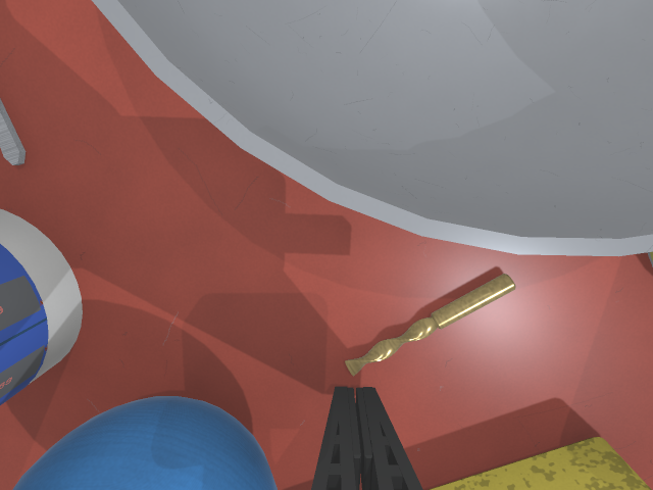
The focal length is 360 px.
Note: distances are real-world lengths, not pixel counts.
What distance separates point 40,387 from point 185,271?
0.075 metres

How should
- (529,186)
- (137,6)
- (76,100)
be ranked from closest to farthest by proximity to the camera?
(137,6) → (529,186) → (76,100)

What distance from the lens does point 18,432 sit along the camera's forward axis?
0.137m

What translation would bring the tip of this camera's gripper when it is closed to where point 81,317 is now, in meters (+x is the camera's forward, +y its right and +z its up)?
(0.004, -0.095, 0.028)

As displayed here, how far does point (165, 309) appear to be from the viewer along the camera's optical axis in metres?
0.122

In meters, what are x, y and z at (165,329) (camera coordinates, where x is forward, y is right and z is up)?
(0.124, -0.056, -0.029)

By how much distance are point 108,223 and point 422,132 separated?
0.101m

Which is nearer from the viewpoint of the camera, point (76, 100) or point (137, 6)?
point (137, 6)

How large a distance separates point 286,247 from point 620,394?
0.127 meters

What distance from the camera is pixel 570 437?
129 millimetres

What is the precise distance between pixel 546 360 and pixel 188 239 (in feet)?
0.419

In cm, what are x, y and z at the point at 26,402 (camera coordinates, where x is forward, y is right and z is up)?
(13.4, -11.3, -5.9)

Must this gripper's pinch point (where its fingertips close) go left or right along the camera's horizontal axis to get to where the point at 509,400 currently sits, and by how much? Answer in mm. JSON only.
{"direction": "right", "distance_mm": 56}

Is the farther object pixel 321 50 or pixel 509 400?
pixel 509 400

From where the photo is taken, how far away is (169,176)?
0.364 feet

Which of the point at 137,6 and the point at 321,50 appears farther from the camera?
the point at 321,50

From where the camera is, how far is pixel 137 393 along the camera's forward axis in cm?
13.1

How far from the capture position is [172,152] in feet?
0.358

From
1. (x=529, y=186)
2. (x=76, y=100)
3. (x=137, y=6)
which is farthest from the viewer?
(x=76, y=100)

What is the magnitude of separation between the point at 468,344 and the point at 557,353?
3.0 centimetres

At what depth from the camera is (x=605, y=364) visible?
121 mm

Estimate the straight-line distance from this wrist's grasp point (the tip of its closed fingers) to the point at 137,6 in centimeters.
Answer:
11.7

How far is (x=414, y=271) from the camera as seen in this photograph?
11.6cm

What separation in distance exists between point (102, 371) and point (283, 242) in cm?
8.3

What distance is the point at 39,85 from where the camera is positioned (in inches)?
4.16

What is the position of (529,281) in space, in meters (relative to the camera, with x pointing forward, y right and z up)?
(0.115, 0.066, -0.012)
